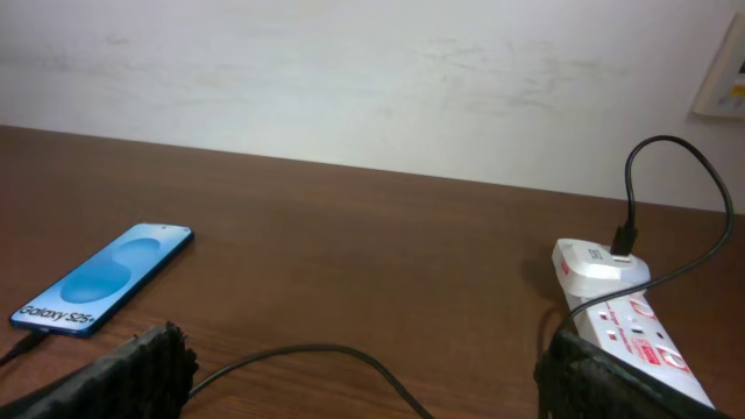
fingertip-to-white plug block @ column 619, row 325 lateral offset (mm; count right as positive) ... 206
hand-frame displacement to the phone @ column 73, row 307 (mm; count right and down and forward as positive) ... [-253, 139, 181]
